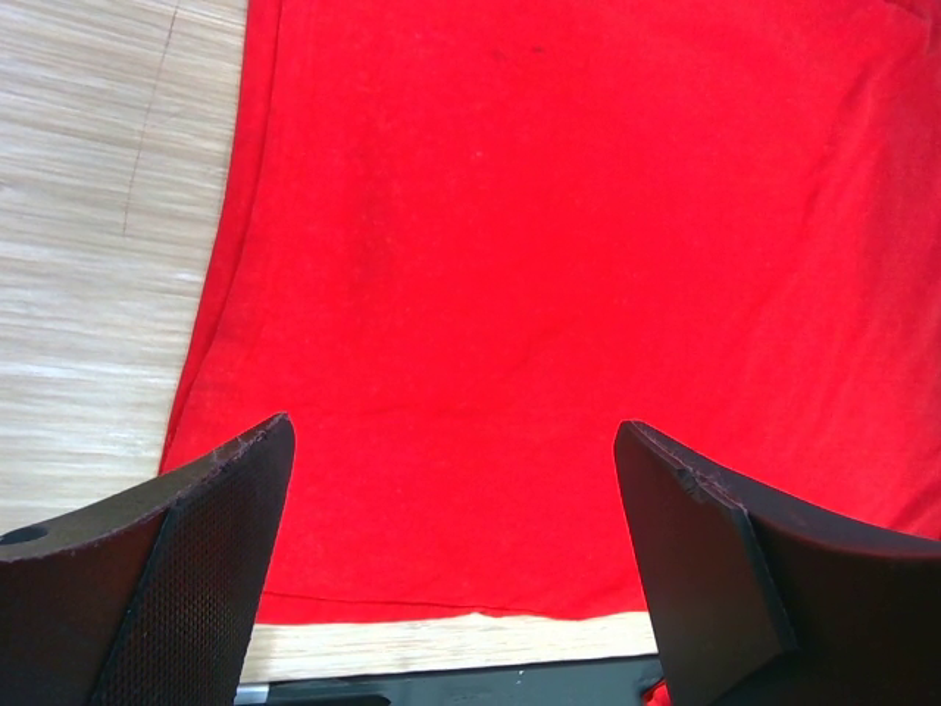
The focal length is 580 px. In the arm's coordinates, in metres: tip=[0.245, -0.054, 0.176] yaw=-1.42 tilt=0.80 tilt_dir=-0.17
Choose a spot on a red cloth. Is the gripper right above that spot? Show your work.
Red cloth: pixel (521, 227)
Where the gripper would land: (365, 351)
Gap right in the picture ≈ 0.086 m
Gap up in the picture ≈ 0.068 m
Picture right, in the arm's axes = (cos(yaw), sin(yaw)) = (cos(-1.42), sin(-1.42)) = (0.150, -0.989)
Picture up, in the arm's axes = (-sin(yaw), cos(yaw)) = (0.989, 0.150)
Move = gap right × picture right + gap up × picture up = 0.086 × (0.150, -0.989) + 0.068 × (0.989, 0.150) = (0.080, -0.075) m
New position = tip + move = (0.245, -0.054) + (0.080, -0.075) = (0.325, -0.129) m
Distance to move = √(0.080² + (-0.075)²) = 0.110 m
Lined up (within 0.02 m)? 0.110 ≥ 0.02, so no
